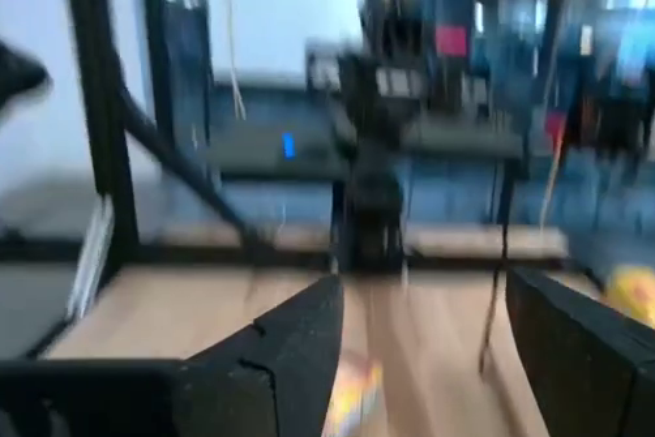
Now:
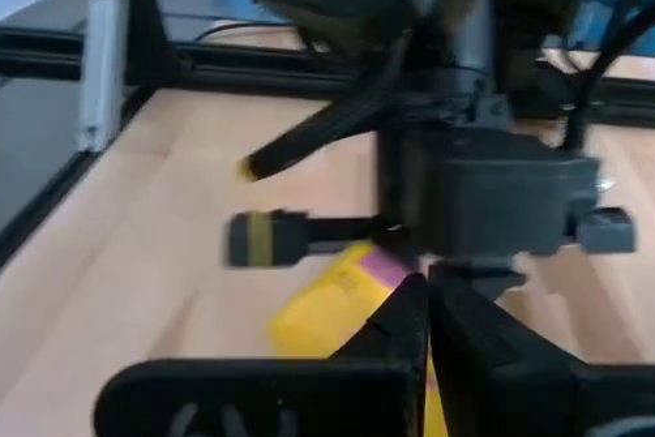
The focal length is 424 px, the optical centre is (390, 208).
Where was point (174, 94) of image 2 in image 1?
[136, 268]
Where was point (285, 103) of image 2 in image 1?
[216, 273]
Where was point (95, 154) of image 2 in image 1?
[78, 313]
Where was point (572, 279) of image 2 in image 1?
[389, 366]
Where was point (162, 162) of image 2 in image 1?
[126, 315]
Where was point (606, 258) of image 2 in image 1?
[414, 353]
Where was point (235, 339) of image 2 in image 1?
hidden
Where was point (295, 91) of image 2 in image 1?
[224, 265]
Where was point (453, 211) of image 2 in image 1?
moved
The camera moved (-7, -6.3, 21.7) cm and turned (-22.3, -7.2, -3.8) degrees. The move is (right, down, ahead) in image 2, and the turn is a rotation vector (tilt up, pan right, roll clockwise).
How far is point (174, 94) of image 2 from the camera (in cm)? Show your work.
Match in image 1: (136, 268)
Lens distortion: small
With the camera's turn undone = (136, 268) rotated by (22.3, 7.2, 3.8) degrees = (200, 87)
Shift in x = 200 - 174 = 26 px
Pixels from centre = 200 - 390 = -190 px
Depth = (focal length · move right - pixels from centre · move ahead) / shift = (424 · (-7) - (-190) · 21.7) / 26 = (-2968 - (-4123)) / 26 = 1155 / 26 = 44.4 cm
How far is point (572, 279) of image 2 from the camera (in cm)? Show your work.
Match in image 1: (389, 366)
Lens distortion: small
With the camera's turn undone = (389, 366) rotated by (22.3, 7.2, 3.8) degrees = (437, 196)
Shift in x = 437 - 572 = -135 px
Pixels from centre = 437 - 390 = 47 px
Depth = (focal length · move right - pixels from centre · move ahead) / shift = (424 · (-7) - 47 · 21.7) / (-135) = (-2968 - 1019.9) / (-135) = -3987.9 / (-135) = 29.5 cm
